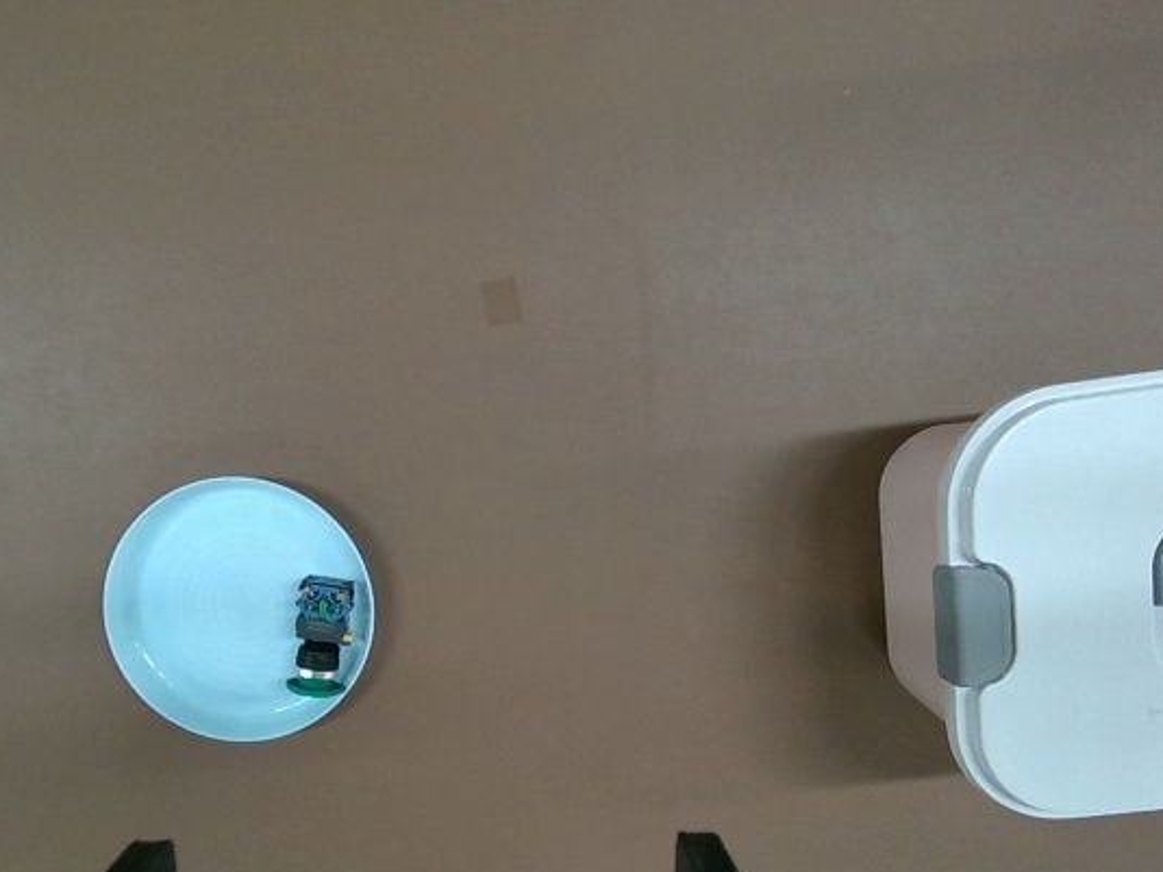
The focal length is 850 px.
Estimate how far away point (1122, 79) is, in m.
0.550
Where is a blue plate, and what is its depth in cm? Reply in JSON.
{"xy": [194, 631], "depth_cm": 59.2}
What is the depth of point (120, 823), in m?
0.613
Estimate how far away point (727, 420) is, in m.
0.577
